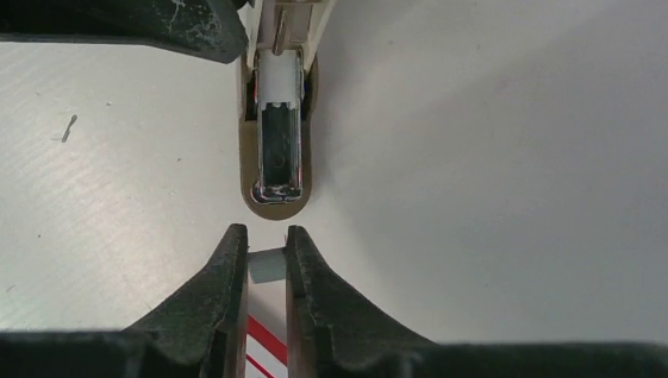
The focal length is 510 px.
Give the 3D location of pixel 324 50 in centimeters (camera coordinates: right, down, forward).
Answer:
(-0.4, -5.4, 19.8)

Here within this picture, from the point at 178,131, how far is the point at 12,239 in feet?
0.286

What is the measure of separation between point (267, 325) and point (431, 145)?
3.81 inches

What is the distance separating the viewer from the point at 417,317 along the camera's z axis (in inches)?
8.16

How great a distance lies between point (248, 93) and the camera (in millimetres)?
186

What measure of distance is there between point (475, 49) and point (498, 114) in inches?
1.03

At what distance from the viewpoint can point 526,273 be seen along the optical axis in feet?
0.675

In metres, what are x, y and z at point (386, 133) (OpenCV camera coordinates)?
(0.020, -0.021, 0.201)

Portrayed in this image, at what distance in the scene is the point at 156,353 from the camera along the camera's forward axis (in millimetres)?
38

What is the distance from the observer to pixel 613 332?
0.681 ft

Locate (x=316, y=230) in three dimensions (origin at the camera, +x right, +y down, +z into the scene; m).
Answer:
(-0.008, 0.016, 0.204)

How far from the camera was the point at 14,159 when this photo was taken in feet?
0.661

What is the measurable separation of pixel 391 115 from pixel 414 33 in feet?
0.106

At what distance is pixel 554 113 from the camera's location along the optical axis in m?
0.200

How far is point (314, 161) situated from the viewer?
0.663 ft

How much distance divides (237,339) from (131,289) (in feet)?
0.503

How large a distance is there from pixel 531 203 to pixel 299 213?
3.47 inches

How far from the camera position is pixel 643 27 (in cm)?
19.8
